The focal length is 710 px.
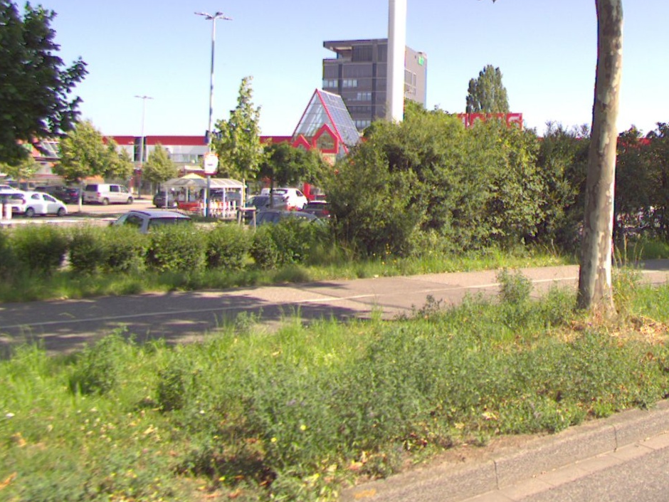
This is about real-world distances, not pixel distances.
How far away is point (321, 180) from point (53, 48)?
5.24 meters

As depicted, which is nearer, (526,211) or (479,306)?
(479,306)

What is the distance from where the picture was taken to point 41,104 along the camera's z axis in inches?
419

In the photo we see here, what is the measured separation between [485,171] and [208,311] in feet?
25.8

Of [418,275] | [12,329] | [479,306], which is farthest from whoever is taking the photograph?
[418,275]

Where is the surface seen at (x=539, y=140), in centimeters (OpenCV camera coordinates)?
(517, -266, 1720)

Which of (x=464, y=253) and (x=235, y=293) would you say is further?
(x=464, y=253)

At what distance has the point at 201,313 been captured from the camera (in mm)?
8695

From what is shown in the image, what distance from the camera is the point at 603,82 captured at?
6788mm

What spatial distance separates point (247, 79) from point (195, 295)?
1198 centimetres

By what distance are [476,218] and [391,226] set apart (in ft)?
8.28

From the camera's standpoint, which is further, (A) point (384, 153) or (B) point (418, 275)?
(A) point (384, 153)

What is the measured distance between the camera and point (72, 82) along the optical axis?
36.2 feet

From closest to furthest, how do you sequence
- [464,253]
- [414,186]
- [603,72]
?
1. [603,72]
2. [414,186]
3. [464,253]

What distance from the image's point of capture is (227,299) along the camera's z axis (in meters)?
9.79

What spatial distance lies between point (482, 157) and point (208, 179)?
32.0 metres

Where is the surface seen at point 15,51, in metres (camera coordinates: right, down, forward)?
(-4.61, -2.83, 10.84)

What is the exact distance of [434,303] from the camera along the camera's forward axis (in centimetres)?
870

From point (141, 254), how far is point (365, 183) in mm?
5918

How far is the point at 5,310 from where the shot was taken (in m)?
9.03

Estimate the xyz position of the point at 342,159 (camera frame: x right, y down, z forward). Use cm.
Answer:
(19, -179, 1430)

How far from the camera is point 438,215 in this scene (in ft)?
46.2

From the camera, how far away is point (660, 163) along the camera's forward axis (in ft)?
67.3
